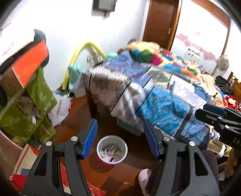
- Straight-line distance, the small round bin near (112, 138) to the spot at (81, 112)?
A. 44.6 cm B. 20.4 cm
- A. 44.6 cm
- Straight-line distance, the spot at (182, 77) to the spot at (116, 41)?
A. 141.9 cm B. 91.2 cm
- A. 141.9 cm
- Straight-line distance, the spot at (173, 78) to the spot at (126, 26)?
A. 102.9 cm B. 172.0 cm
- B. 172.0 cm
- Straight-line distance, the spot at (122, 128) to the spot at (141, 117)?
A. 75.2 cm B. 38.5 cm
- B. 38.5 cm
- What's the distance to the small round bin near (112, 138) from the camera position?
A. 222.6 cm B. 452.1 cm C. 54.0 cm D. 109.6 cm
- C. 54.0 cm
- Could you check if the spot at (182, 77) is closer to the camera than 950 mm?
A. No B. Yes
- B. Yes
